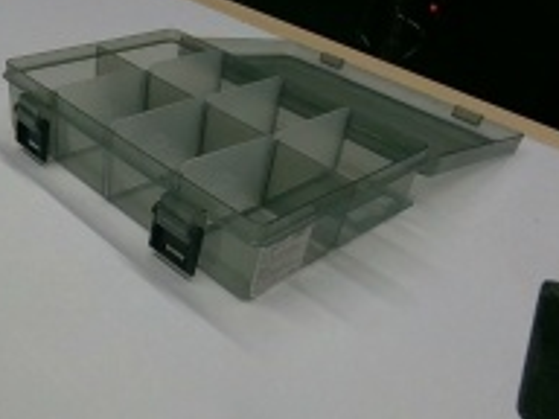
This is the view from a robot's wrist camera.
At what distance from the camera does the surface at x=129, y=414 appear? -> about 8.3 inches
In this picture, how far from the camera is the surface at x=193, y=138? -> about 13.5 inches
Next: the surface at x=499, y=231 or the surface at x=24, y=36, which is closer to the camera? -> the surface at x=499, y=231
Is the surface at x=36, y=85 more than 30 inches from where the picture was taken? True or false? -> false
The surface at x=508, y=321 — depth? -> about 11.8 inches
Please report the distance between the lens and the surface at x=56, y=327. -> about 9.3 inches
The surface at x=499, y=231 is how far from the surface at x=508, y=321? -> about 3.0 inches
